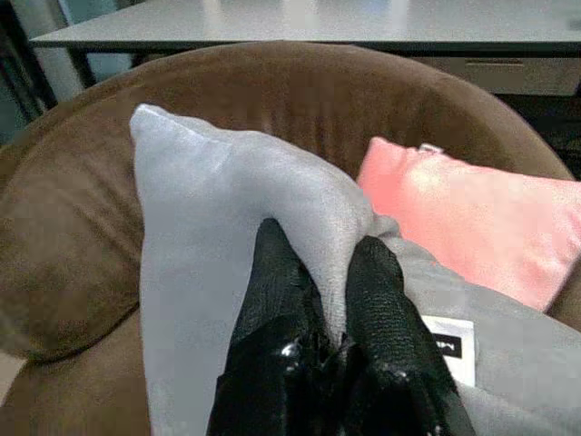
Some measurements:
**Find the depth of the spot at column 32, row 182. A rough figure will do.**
53 cm

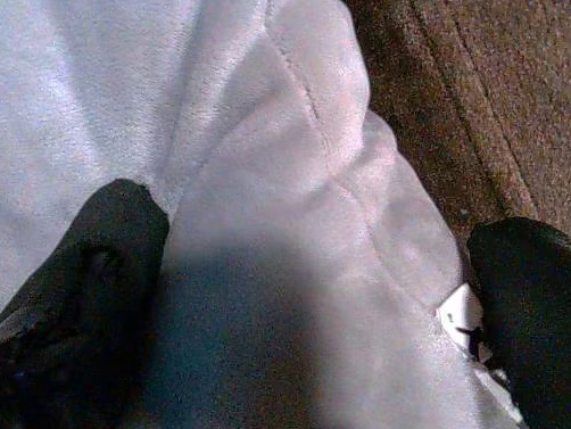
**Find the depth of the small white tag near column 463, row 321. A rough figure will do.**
9 cm

